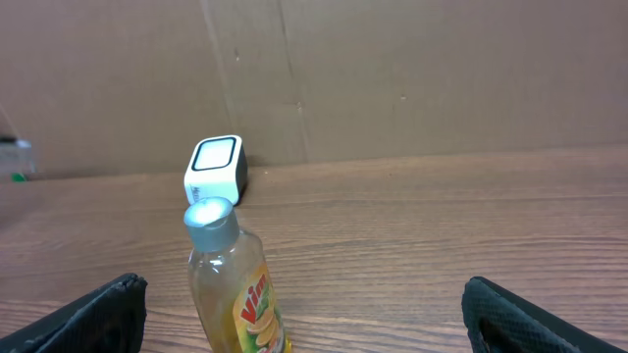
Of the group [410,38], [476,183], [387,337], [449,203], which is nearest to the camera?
[387,337]

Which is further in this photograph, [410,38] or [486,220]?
[410,38]

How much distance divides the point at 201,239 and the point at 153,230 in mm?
358

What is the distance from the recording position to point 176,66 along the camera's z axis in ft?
2.050

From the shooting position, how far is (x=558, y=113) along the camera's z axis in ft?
1.735

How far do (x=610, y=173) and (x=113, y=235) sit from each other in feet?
2.505

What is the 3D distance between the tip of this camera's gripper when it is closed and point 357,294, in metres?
0.254

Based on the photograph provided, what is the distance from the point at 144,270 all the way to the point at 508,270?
437 mm

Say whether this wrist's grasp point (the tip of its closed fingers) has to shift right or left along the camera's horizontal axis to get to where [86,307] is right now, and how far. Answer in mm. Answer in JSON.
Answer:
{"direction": "left", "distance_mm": 50}

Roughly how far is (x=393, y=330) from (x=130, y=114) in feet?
2.271

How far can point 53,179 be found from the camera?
0.821 meters

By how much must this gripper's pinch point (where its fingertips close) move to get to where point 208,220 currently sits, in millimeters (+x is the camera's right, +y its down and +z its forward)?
(-65, -7, 106)

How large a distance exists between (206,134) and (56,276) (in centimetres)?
35.9

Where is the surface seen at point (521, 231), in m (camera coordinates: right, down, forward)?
(0.249, 0.067, 0.374)

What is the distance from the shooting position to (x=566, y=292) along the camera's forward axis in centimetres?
29.2

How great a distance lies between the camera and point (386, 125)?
595 mm

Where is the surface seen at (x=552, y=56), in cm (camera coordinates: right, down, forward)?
(37.8, -18.6, 49.2)

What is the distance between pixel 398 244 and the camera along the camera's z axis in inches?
15.25

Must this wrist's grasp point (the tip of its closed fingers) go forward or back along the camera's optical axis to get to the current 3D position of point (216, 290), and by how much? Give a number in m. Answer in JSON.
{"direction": "forward", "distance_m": 0.116}

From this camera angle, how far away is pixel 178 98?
658 millimetres

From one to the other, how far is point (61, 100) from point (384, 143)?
0.734 metres

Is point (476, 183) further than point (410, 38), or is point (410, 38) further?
point (410, 38)

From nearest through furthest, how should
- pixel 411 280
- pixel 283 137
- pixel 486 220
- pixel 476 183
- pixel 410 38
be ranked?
pixel 411 280, pixel 486 220, pixel 476 183, pixel 410 38, pixel 283 137

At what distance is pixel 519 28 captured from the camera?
48.4 cm

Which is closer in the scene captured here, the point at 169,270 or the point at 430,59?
the point at 169,270

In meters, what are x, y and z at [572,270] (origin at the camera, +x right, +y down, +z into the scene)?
(0.260, 0.095, 0.314)

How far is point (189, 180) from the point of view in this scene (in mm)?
522
